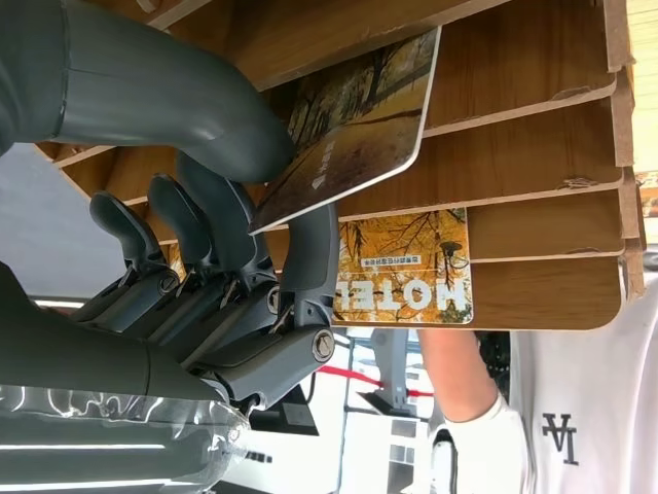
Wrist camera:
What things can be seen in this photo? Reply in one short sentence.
A grey robot hand, two cards with autumn pictures, a wooden rack with slots, and part of a person in a white top are in view.
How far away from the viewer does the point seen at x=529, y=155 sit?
13.1cm.
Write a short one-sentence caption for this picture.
A robot hand holds a picture card beside a slotted wooden rack.
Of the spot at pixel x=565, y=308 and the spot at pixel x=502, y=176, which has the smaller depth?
The spot at pixel x=502, y=176.
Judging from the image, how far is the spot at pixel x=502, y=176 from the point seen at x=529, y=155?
0.9cm.
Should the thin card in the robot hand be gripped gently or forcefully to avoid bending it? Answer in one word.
Gently
